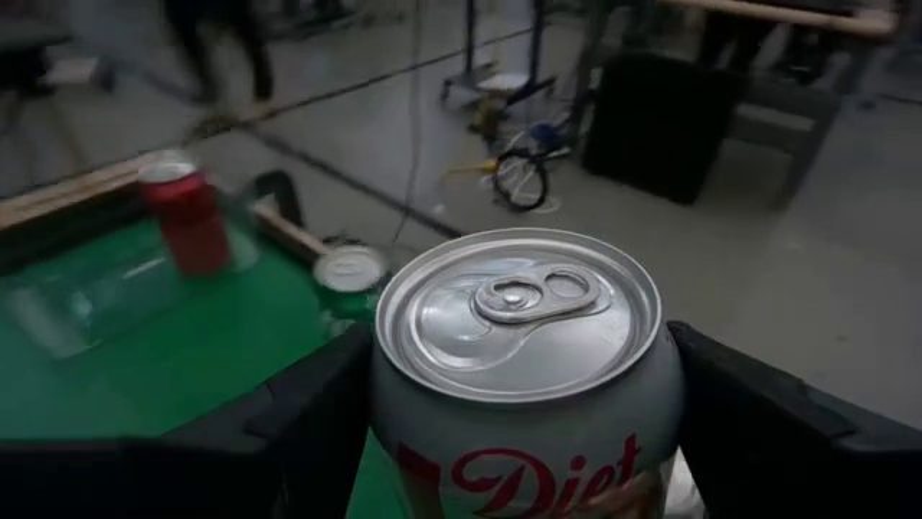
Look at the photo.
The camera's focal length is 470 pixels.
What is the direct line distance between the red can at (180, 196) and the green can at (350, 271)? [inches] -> 9.3 in
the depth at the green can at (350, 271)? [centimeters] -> Close to 37.3 cm.
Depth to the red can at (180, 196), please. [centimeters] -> Approximately 47.3 cm.
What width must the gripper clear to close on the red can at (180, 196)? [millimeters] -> Probably around 64 mm.
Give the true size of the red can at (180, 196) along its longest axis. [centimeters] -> close to 13.4 cm
